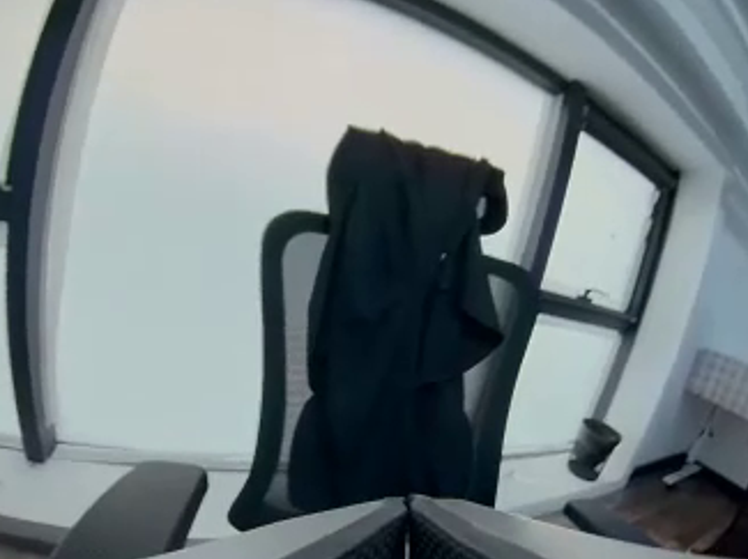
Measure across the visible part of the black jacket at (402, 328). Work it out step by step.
True span ≈ 32.4 cm
Edge pixels: (310, 317), (500, 340)
Apparent span = √((500 − 310)² + (340 − 317)²) = 191 px
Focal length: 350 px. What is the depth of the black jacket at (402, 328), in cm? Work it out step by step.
Depth = focal length × true span / apparent span = 350 × 32.4 / 191 = 59.4 cm
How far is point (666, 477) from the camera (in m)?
1.727
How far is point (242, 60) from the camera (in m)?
0.796
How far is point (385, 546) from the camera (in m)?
0.090
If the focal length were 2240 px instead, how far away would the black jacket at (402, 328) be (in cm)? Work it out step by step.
Depth = focal length × true span / apparent span = 2240 × 32.4 / 191 = 380.0 cm
